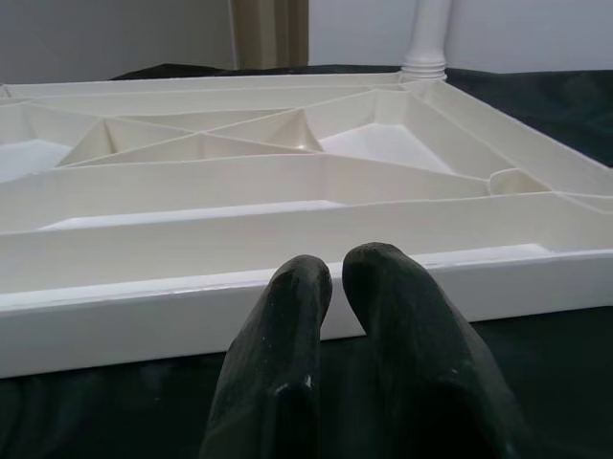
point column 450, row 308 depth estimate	0.069 m
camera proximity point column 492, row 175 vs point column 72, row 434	Point column 72, row 434
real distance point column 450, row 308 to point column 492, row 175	0.152 m
